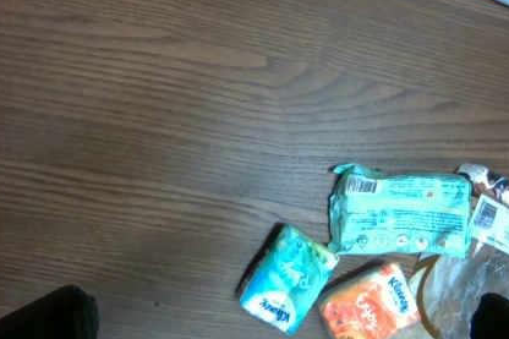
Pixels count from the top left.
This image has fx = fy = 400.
Sideways distance, fingertips to the pale green wipes packet located at <399, 213>? Answer: 9.9 centimeters to the right
How far ahead of your fingertips is the pale green wipes packet located at <399, 213>, counting only the way the gripper faces? Answer: 21.1 centimeters
